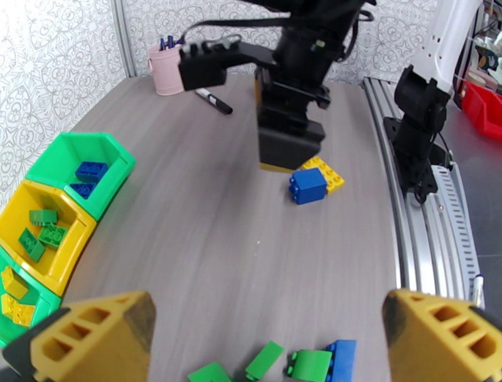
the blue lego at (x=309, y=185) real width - 4.8 cm
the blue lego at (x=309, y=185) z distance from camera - 32.7 cm
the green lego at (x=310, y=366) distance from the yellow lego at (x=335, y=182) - 24.5 cm
